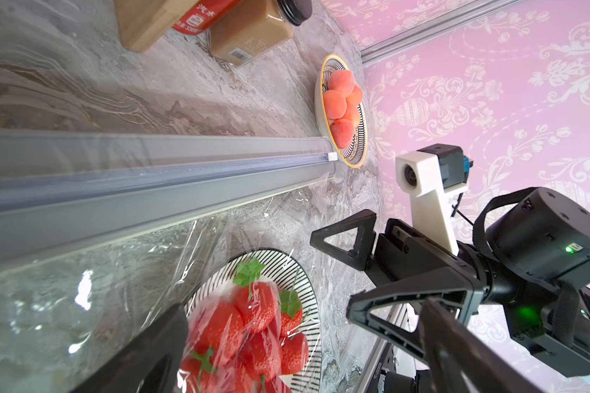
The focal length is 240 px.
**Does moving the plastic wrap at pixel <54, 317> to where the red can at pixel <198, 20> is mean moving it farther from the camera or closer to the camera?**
farther

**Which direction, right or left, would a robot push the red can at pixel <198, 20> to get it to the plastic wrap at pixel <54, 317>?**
left

